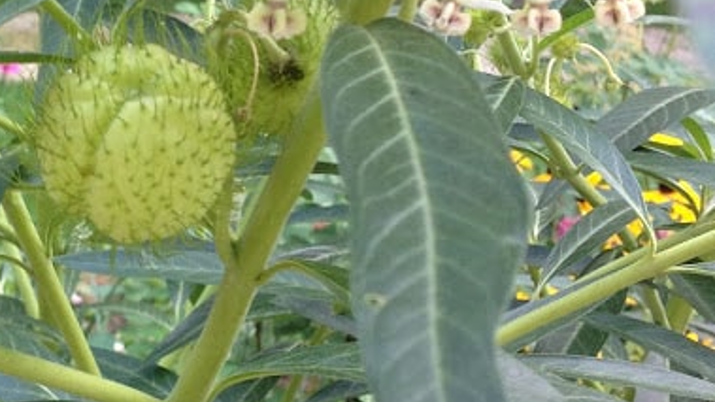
the main stem located at (365, 6) depth from viewpoint = 53.4 centimetres
pixel (436, 280) vs the hairy seed pod located at (134, 144) farther = The hairy seed pod located at (134, 144)
depth to pixel (414, 50) = 50.2 centimetres
distance the main stem located at (365, 6) to the hairy seed pod located at (134, 144) = 7.6 centimetres
range to pixel (393, 312) = 44.1 centimetres
pixel (453, 191) camera distance = 45.9 centimetres
Distance (pixel (436, 280), pixel (393, 312)) = 1.2 centimetres
